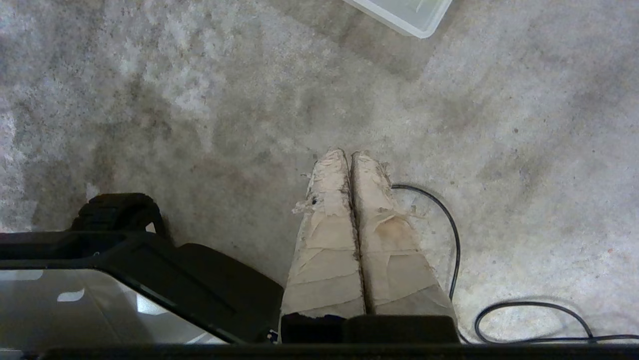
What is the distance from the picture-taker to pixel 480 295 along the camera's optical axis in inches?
21.40

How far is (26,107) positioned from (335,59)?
489 mm

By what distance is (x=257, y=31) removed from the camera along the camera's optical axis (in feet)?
1.475

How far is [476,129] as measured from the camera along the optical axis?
0.466 meters

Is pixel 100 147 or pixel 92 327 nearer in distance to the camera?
pixel 92 327

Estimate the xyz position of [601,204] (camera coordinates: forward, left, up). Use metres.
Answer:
(0.491, -0.440, -0.036)

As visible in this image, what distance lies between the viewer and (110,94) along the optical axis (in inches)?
19.14

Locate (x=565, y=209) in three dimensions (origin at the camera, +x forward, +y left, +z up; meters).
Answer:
(0.493, -0.385, -0.043)

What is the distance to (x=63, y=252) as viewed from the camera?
299mm

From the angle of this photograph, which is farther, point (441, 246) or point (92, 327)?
point (441, 246)

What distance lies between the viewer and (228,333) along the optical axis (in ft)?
1.037

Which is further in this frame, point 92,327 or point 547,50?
point 547,50

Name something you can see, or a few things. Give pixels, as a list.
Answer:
- clear box (414, 17)

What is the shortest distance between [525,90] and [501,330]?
411 millimetres

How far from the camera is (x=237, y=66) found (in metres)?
0.464

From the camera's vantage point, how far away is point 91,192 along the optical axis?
53.3 cm

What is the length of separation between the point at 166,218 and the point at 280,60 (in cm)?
32.0
